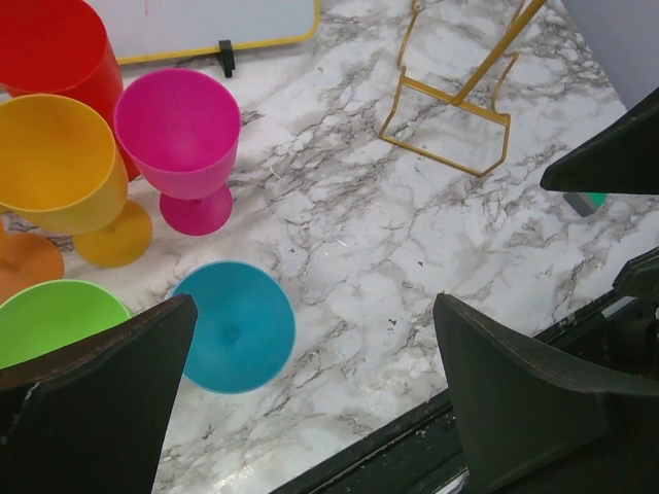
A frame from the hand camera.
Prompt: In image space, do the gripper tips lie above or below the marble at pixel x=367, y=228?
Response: Below.

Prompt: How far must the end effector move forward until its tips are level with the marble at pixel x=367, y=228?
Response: Approximately 246 millimetres.

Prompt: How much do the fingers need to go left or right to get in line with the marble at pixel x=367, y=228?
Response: Right by 47 millimetres.

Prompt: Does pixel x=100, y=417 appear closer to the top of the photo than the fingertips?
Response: No.

